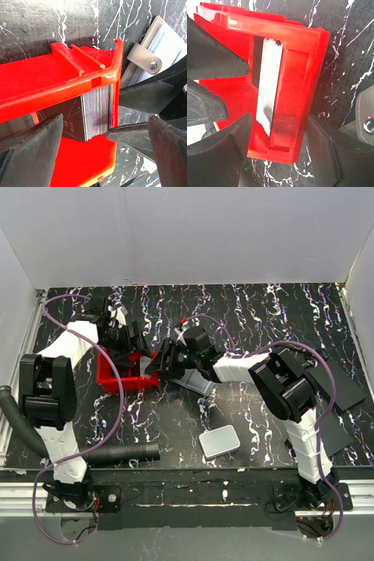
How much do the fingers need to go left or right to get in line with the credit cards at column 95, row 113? Left by 0.009 metres
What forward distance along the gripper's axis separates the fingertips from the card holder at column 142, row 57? 0.082 metres
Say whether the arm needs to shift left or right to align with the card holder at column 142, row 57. Right
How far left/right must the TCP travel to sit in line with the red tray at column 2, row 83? Left by 0.068 metres
